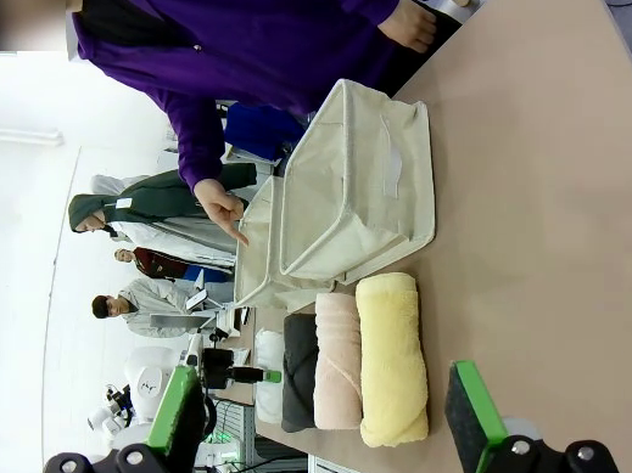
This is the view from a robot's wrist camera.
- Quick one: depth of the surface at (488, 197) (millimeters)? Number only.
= 464
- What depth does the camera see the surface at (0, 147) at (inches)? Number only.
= 186.6
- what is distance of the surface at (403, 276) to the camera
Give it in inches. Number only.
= 21.4
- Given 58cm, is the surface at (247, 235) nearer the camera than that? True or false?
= false
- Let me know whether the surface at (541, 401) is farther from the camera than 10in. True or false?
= true
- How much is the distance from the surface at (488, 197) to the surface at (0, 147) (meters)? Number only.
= 6.265
